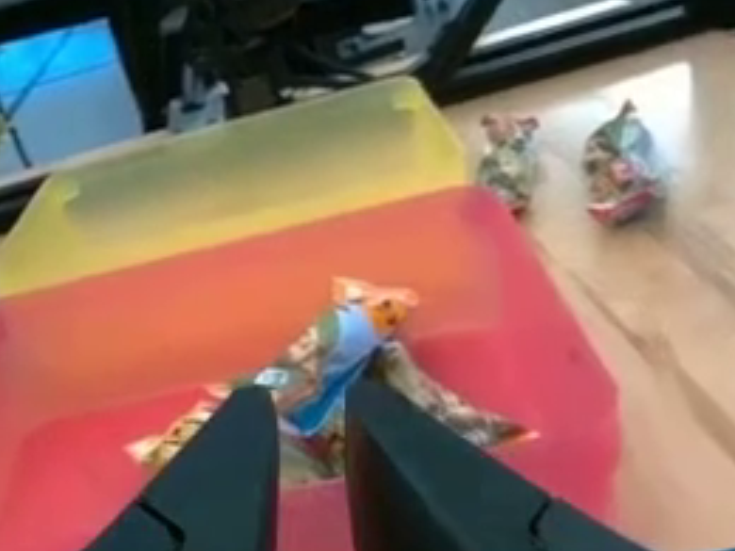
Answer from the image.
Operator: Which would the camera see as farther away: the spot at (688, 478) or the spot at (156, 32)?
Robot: spot at (156, 32)
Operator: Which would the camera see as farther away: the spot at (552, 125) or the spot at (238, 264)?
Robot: spot at (552, 125)
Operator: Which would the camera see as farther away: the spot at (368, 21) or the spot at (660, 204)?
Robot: spot at (368, 21)
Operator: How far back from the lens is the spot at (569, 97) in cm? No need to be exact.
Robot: 72
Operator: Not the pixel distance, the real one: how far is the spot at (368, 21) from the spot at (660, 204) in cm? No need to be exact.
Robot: 60
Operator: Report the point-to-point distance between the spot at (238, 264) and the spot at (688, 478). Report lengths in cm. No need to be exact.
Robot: 21
